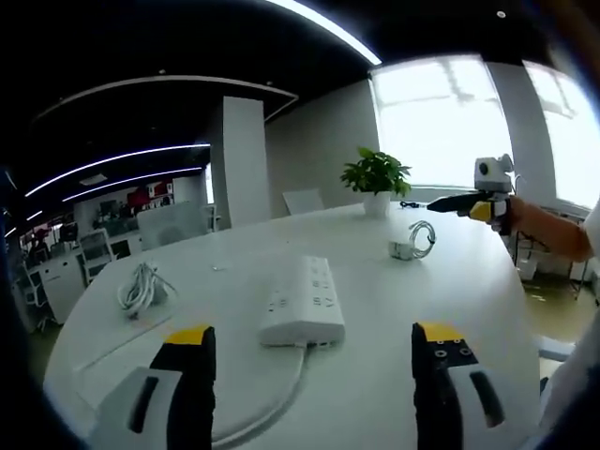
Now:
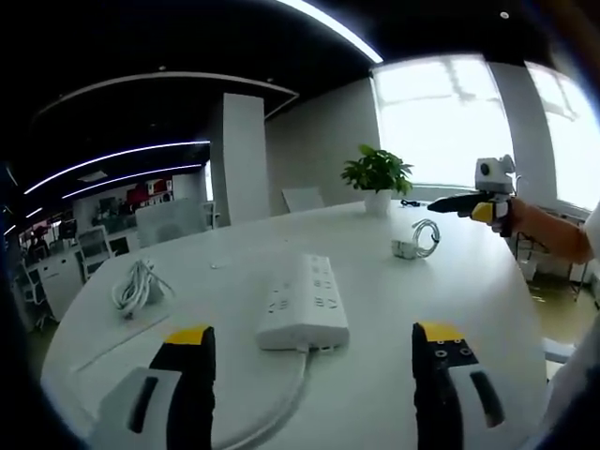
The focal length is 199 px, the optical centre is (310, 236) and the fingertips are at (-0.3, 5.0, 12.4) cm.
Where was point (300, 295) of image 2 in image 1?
[299, 295]
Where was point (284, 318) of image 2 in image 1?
[284, 316]
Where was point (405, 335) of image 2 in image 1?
[404, 334]
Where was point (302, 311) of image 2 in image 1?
[301, 310]
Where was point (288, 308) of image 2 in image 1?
[287, 307]
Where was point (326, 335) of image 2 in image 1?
[323, 331]
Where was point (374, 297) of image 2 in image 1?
[371, 297]
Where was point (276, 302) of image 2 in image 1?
[275, 301]
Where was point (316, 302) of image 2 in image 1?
[314, 301]
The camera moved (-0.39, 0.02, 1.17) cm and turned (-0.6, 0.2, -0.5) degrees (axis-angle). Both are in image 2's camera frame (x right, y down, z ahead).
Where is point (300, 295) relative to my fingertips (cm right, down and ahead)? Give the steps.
Same point in image 1: (299, 295)
Lens distortion: small
With the camera's turn undone = (299, 295) rotated by (0.6, -0.2, 0.5) degrees = (298, 293)
Disparity in x = 298 − 300 = -2 px, too small to triangulate
Depth ≈ 22.8 cm
Right of the camera ≈ -1.2 cm
Down from the camera ≈ 7.0 cm
From the fingertips = (right, down, depth) − fingertips = (-1.2, 7.0, 22.8) − (-0.3, 5.0, 12.4) = (-0.9, 2.0, 10.4) cm
Would the fingertips close on that exact spot? no
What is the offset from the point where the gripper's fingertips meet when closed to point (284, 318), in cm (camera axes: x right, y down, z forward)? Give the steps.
Same point in image 1: (284, 316)
Lens distortion: small
With the camera's turn undone = (284, 316) rotated by (0.6, -0.2, 0.5) degrees = (283, 313)
Disparity in y = 313 − 318 = -5 px, too small to triangulate
Depth ≈ 18.8 cm
Right of the camera ≈ -2.6 cm
Down from the camera ≈ 8.2 cm
From the fingertips = (right, down, depth) − fingertips = (-2.6, 8.2, 18.8) − (-0.3, 5.0, 12.4) = (-2.3, 3.2, 6.4) cm
Would the fingertips close on that exact spot? no
